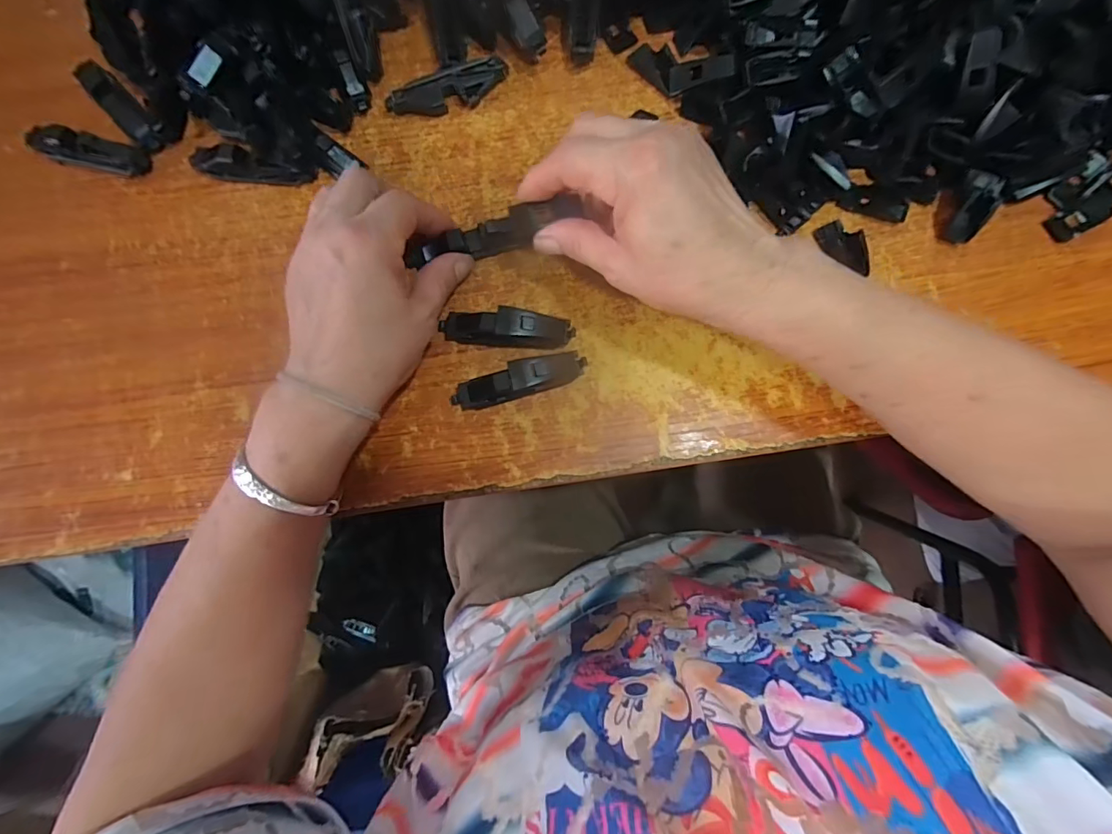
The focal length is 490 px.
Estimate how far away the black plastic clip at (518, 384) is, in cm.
29.3
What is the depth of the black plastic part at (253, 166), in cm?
31.5
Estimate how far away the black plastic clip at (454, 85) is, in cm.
32.6
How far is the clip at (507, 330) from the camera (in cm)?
29.8
